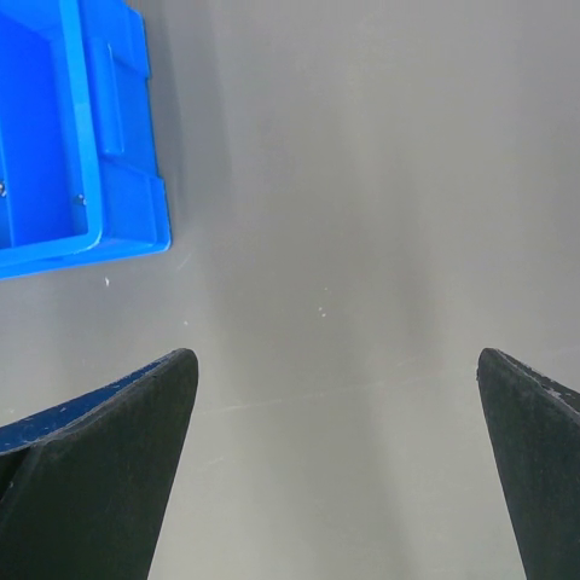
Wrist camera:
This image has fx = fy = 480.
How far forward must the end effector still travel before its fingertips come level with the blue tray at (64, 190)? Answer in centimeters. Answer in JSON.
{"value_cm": 22.6}

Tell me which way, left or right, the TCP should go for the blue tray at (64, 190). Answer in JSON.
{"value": "left"}

